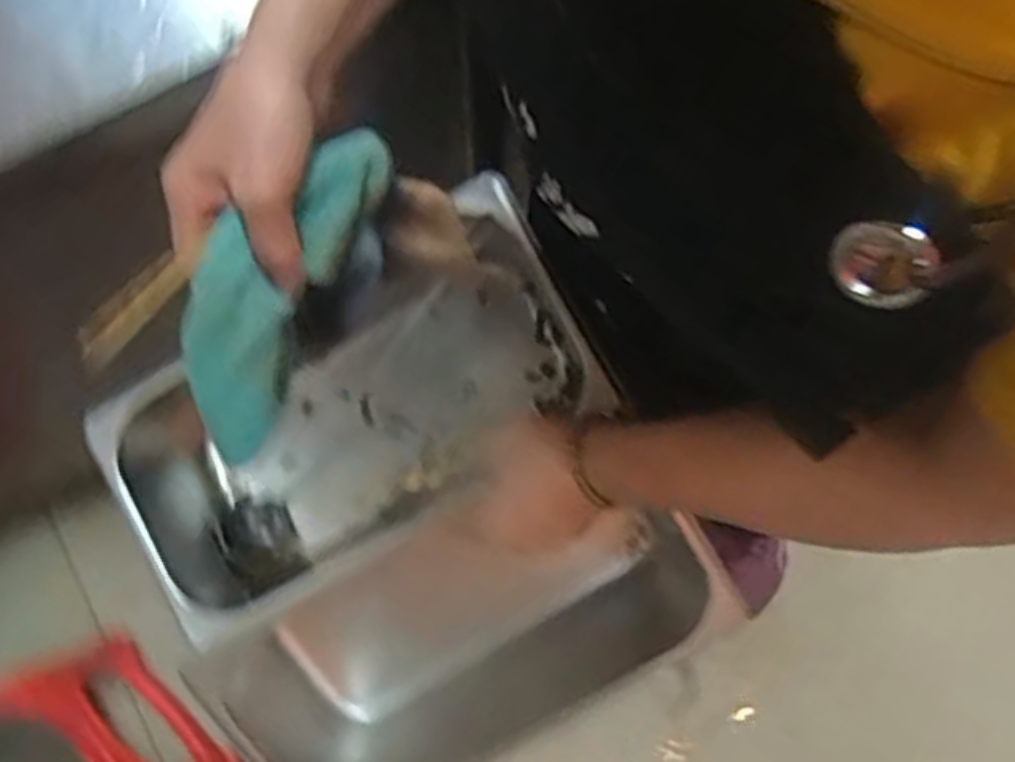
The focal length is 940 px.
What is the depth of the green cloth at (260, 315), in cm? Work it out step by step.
Opposite edges: (372, 128), (216, 445)
Real size ~ 17.4 cm
Size in pixels = sqrt((372 - 216)**2 + (445 - 128)**2) = 353 px
Depth = focal length * real size / size in pixels = 940 * 17.4 / 353 = 46.3 cm
